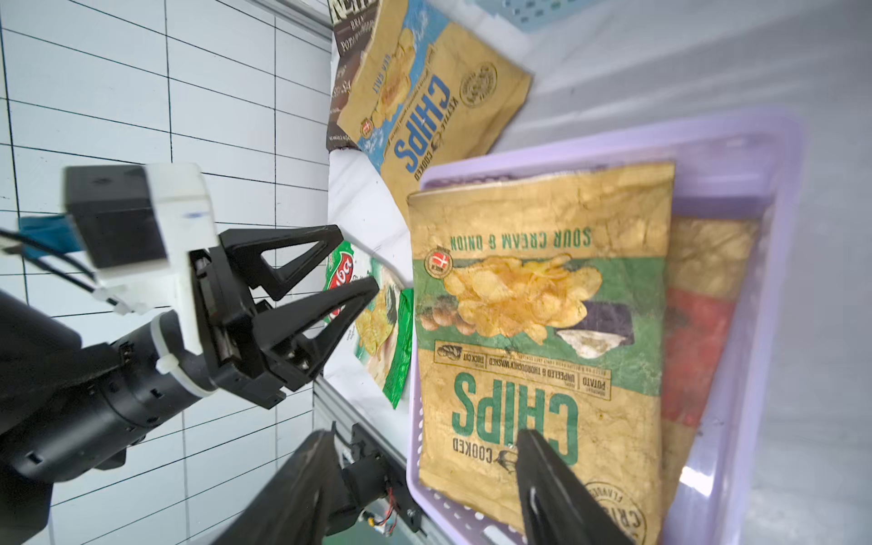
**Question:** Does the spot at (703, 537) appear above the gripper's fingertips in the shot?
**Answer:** no

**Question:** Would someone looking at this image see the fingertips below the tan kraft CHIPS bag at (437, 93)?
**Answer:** yes

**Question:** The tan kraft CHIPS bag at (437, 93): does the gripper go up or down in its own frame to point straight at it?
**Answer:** up

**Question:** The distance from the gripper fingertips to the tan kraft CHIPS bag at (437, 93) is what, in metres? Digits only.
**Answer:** 0.391

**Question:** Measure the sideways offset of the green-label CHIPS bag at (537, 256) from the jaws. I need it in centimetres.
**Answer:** right: 7.9

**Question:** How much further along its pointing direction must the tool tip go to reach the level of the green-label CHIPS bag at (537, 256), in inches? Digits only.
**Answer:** 5.4

